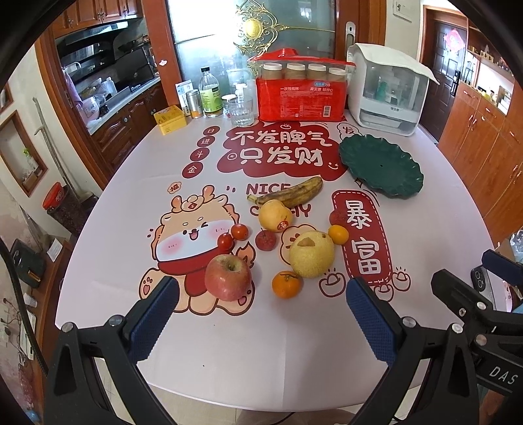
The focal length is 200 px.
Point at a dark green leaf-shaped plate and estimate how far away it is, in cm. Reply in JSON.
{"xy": [375, 161], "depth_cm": 44.3}
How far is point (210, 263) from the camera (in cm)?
26.8
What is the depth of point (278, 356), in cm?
23.2
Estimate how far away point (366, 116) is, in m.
0.538
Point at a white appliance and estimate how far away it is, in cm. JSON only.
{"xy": [389, 83], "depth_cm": 42.1}
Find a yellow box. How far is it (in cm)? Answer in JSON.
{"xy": [171, 112], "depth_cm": 63.8}
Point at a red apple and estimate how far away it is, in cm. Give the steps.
Location: (227, 275)
Endpoints: (206, 266), (247, 288)
Size in pixels = √((247 - 206)² + (288 - 266)²) = 47 px
Real size ≈ 6.3 cm
Distance from the camera = focal length × real size / size in pixels = 200 × 6.3 / 47 = 26.8 cm
